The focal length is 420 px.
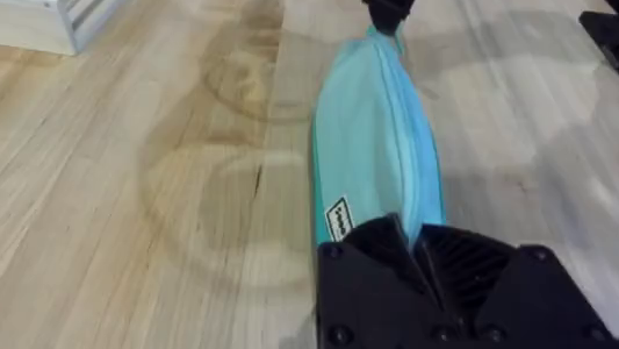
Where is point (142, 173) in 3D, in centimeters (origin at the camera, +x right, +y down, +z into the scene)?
(-12.1, 0.0, 30.9)

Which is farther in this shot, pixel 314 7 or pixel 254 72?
pixel 314 7

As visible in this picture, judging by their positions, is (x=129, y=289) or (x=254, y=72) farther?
(x=254, y=72)

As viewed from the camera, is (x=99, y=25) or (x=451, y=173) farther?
(x=99, y=25)

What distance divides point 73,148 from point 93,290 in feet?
0.405

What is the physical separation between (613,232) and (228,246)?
28.6 centimetres

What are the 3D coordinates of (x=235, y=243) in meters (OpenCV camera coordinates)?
(-0.049, 0.045, 0.276)

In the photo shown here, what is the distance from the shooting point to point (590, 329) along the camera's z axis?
101 mm

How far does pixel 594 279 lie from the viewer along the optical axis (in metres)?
0.286

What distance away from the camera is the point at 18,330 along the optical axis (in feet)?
0.747

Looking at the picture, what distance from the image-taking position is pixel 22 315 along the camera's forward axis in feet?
0.765

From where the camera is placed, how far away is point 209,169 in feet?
1.044

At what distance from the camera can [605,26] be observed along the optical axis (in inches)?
20.89

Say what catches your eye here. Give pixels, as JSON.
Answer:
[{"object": "light-blue fabric", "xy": [376, 140]}, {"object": "small white label", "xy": [340, 220]}]

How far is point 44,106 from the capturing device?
0.345 m

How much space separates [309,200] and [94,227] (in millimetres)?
144

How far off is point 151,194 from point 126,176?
2.7 cm

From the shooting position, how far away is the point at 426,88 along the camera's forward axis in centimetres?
41.4
